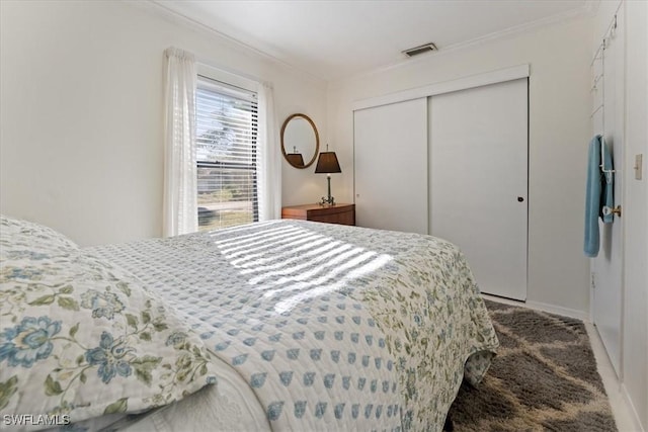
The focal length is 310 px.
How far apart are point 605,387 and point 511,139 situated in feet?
6.87

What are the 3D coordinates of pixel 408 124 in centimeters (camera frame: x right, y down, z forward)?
(98, -105, 354)

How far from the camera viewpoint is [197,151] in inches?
110

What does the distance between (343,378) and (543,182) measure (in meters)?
2.86

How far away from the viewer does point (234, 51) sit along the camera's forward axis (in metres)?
3.04

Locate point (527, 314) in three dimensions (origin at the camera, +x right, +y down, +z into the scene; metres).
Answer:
(1.74, 0.84, 2.62)

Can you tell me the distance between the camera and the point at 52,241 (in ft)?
2.77

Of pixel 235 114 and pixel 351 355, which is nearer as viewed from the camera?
pixel 351 355

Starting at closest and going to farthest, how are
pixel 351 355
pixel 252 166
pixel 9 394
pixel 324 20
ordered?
1. pixel 9 394
2. pixel 351 355
3. pixel 324 20
4. pixel 252 166

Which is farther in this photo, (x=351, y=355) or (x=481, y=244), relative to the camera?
(x=481, y=244)

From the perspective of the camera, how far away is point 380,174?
3840 mm

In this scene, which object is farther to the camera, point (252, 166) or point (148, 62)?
point (252, 166)

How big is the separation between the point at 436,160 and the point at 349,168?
1.17 m

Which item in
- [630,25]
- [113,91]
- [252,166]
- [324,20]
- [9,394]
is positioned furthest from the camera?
[252,166]

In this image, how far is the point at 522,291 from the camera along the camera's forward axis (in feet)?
9.52

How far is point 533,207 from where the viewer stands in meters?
2.79

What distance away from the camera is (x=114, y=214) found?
229 cm

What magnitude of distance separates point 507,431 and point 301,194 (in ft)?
9.99

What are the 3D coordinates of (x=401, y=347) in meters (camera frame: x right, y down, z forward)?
(0.24, 0.40, 0.93)

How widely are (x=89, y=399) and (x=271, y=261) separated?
89 cm

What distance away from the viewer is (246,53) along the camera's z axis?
3145 mm

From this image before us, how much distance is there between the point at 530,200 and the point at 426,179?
101cm

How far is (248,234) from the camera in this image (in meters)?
1.96
